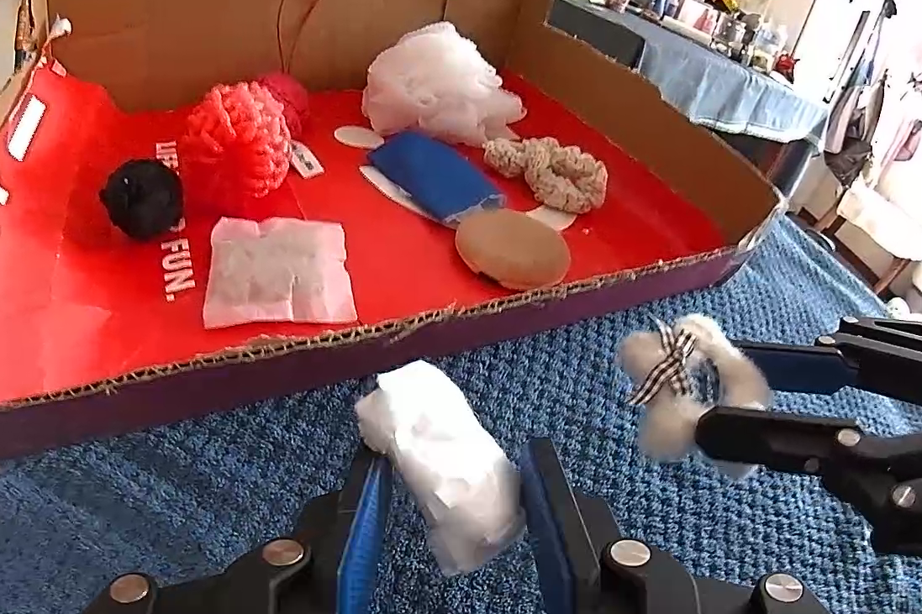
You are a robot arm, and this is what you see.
Q1. Is it the red knitted ball at pixel 235,144 or the white cloth at pixel 417,421 that's closer to the camera?
A1. The white cloth is nearer the lens.

Q2. Report the longest visible dimension of the white cloth at pixel 417,421.
A2. That's around 4.7 cm.

Q3. Order the black pom-pom and the beige scrunchie by distance to the camera: which is closest?
A3. The black pom-pom, it seems.

Q4. need distance the beige scrunchie at pixel 566,178 to the fluffy white plush toy at pixel 660,359
A4. Approximately 15.7 cm.

